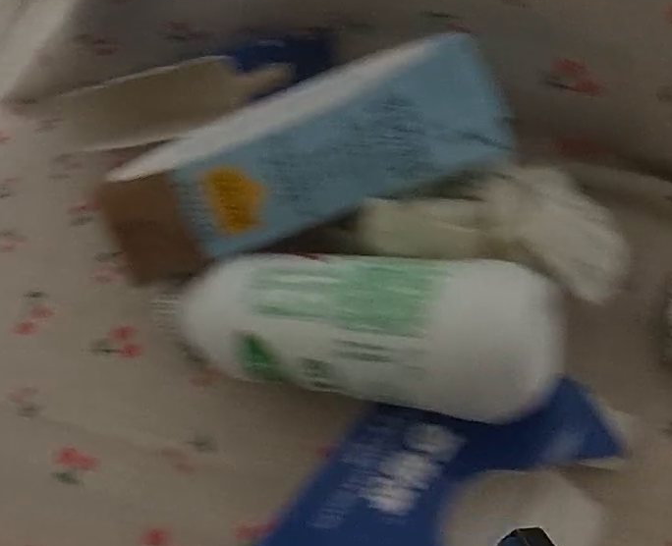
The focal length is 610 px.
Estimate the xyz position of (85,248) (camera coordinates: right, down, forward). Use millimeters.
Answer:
(-96, -10, 257)

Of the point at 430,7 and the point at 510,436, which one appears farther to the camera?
the point at 430,7

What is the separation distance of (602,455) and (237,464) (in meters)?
0.11

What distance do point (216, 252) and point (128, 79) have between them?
0.404 ft

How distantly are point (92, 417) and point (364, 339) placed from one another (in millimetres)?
101

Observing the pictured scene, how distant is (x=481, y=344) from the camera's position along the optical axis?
0.528 feet

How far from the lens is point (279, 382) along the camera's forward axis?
21.2 cm

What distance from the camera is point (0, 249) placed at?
0.26m

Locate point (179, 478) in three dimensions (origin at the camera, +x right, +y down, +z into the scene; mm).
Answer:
(-46, 62, 198)

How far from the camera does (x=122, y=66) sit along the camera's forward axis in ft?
0.95

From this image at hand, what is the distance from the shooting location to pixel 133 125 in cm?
28.8

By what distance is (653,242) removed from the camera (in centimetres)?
21.6

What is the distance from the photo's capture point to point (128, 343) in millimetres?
229

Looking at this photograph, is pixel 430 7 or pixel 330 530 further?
pixel 430 7

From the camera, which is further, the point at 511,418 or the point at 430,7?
the point at 430,7

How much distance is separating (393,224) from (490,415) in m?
0.06

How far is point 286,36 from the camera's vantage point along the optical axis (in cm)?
24.6

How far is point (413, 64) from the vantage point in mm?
186

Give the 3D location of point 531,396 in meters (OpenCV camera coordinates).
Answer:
(0.049, 0.029, 0.165)

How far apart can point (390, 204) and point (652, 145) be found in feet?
0.33

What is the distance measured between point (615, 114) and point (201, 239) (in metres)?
0.14
